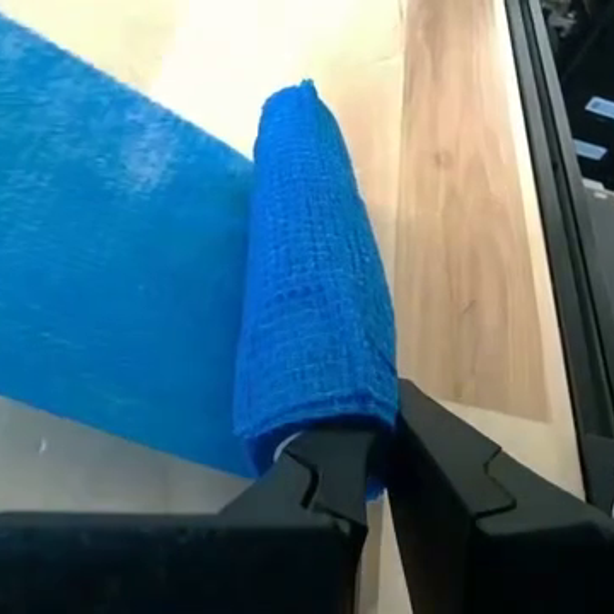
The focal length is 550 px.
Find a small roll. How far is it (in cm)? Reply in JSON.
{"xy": [316, 307], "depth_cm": 10.2}
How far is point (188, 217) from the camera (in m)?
0.151
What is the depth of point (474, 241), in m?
0.179
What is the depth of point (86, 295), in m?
0.130
